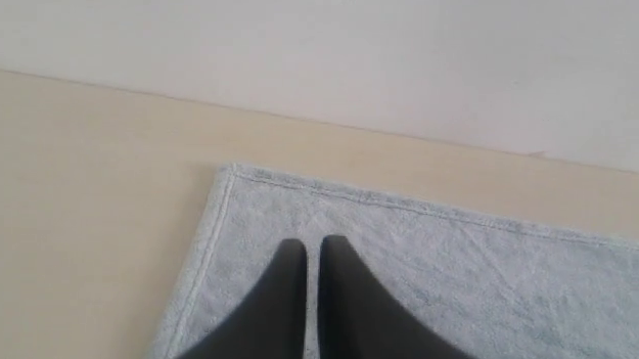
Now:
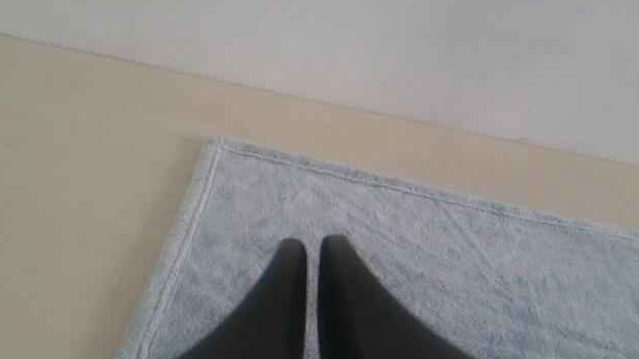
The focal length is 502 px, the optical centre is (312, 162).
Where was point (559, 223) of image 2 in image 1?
[579, 239]
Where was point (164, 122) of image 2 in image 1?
[177, 151]
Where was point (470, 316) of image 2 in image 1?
[490, 338]
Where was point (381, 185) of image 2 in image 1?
[395, 206]
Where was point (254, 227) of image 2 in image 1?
[268, 254]
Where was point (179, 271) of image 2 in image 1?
[194, 301]
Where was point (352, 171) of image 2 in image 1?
[365, 193]
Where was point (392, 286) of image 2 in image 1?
[409, 309]
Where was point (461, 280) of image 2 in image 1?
[479, 302]
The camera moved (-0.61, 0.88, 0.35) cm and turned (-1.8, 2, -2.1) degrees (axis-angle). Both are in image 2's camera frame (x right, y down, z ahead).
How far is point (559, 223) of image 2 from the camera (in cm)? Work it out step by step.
Match in image 1: (579, 239)
Lens distortion: small
Corrected for the turn = (579, 239) rotated by (1.8, -2, 2.1) degrees = (553, 231)
Shift in y = 231 - 223 = 8 px, too small to triangulate
Depth ≈ 60.6 cm
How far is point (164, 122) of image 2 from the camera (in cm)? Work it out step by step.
Match in image 1: (177, 151)
Lens distortion: small
Corrected for the turn = (177, 151) rotated by (1.8, -2, 2.1) degrees = (159, 130)
Shift in y = 130 - 122 = 8 px, too small to triangulate
Depth ≈ 59.1 cm
